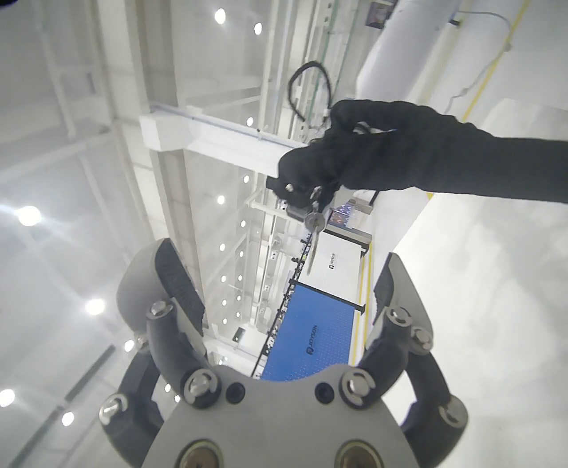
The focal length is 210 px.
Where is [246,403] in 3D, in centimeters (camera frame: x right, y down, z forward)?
(-0.9, 4.2, 5.5)

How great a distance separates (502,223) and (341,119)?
0.354 m

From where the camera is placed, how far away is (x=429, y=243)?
1.716ft

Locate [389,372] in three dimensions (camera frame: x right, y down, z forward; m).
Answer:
(0.033, 0.039, 0.062)

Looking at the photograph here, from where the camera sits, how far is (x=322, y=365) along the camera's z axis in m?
2.516

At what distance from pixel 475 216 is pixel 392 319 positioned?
1.512 feet

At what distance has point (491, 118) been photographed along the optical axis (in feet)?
1.400

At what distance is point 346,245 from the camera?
3838 millimetres

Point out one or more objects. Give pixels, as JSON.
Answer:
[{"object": "key", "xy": [316, 230]}]

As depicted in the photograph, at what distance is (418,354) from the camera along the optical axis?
7.4 cm

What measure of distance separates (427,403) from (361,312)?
3.381 meters

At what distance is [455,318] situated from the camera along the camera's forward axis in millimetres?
343

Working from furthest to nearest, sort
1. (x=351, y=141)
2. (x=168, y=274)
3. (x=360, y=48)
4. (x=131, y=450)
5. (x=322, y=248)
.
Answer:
(x=360, y=48)
(x=322, y=248)
(x=351, y=141)
(x=168, y=274)
(x=131, y=450)

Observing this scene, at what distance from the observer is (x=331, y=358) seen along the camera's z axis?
8.501 ft

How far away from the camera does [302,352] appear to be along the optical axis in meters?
2.575

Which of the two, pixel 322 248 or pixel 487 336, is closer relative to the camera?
pixel 487 336

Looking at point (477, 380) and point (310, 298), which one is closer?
point (477, 380)

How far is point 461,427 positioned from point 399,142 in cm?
16.1
